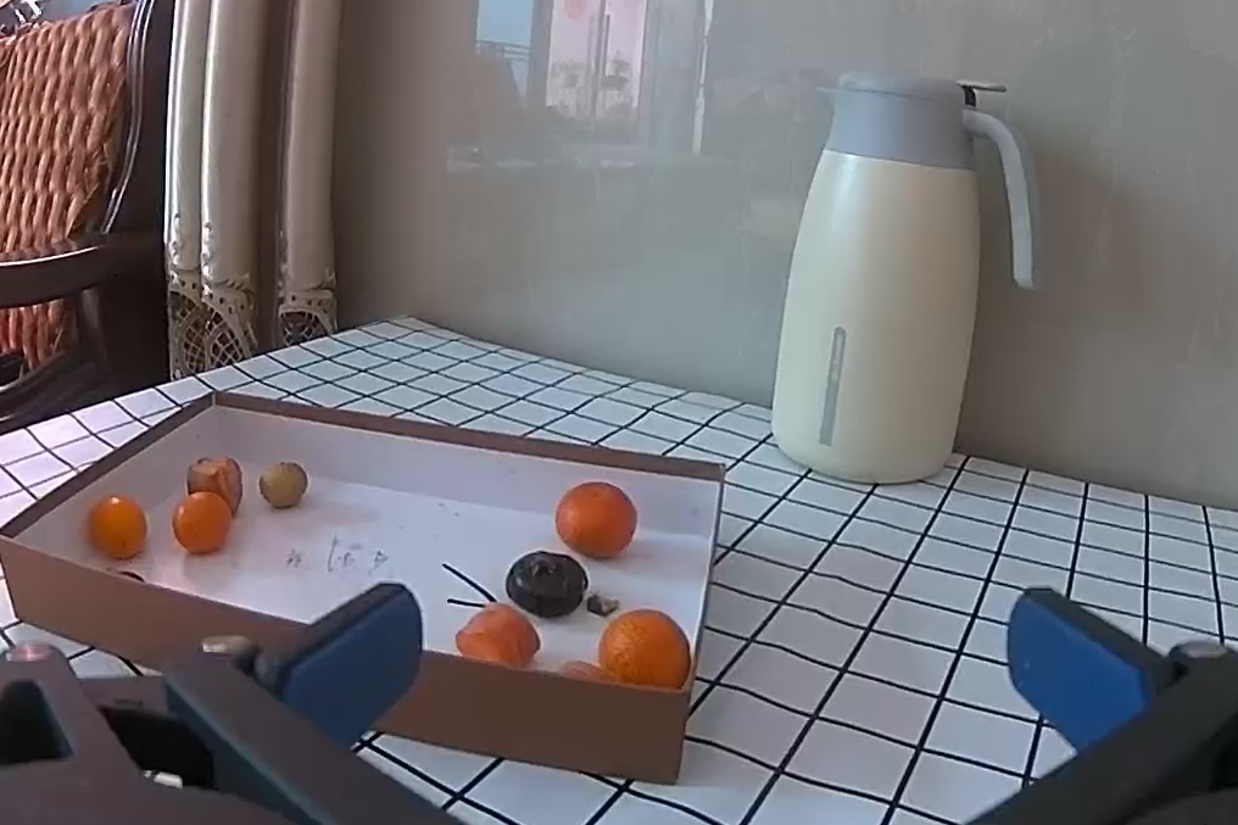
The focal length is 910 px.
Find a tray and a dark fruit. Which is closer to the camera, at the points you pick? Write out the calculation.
Tray: pixel (438, 509), depth: about 50.6 cm
Dark fruit: pixel (546, 581), depth: about 41.4 cm
Comparison: 41.4 < 50.6
Closer: dark fruit
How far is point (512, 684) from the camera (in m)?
0.312
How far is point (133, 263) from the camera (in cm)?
85.4
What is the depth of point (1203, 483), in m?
0.618
